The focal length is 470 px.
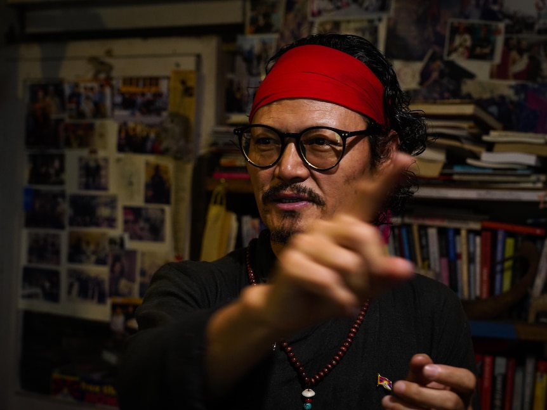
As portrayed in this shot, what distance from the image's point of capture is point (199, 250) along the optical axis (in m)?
1.83

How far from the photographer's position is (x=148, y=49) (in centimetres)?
212

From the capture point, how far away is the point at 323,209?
87 cm

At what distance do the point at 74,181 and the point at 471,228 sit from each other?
1.79m

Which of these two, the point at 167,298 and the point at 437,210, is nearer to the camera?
the point at 167,298

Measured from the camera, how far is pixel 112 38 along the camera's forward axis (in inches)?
86.8

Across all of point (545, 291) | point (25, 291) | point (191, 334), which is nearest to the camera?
point (191, 334)

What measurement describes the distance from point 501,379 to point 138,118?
70.5 inches

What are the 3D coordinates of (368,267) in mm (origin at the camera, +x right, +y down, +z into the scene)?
(78, 52, 387)

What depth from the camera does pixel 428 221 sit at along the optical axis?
164cm

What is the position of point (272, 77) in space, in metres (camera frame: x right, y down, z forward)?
(0.00, -0.25, 0.94)

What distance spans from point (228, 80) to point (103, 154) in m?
0.70

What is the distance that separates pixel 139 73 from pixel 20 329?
1.45m

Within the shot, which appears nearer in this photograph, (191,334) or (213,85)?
(191,334)

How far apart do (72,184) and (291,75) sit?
5.68 ft

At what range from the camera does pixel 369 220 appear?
463 mm

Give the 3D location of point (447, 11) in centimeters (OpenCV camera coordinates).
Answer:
(68, -75, 182)

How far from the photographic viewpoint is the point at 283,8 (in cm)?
198

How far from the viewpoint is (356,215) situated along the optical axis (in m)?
0.44

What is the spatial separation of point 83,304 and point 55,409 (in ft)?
1.82

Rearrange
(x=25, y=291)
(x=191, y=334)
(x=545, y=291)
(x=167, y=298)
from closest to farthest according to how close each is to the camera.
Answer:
(x=191, y=334) → (x=167, y=298) → (x=545, y=291) → (x=25, y=291)

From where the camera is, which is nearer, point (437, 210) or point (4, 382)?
point (437, 210)

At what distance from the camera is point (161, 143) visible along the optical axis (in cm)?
207
